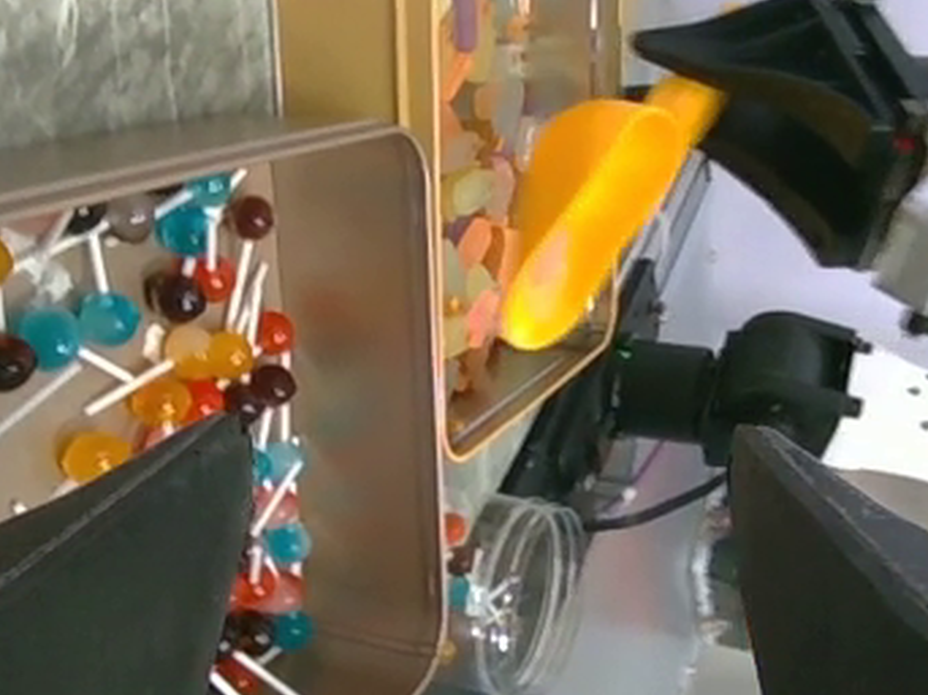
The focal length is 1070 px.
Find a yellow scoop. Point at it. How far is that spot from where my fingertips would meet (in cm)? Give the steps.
Where the fingertips would meet: pixel (488, 445), depth ≈ 14.9 cm
Yellow scoop: pixel (603, 164), depth ≈ 39.6 cm
Ahead = object depth - fingertip depth = 39.6 - 14.9 = 24.7 cm
Right of the fingertips ≈ 3.3 cm
Down from the fingertips ≈ -7.5 cm
Total distance = sqrt(ahead^2 + right^2 + down^2) = sqrt(24.7^2 + 3.3^2 + (-7.5)^2) = 26.0 cm
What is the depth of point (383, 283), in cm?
32.7
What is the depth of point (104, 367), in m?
0.272
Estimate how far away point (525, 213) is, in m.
0.398
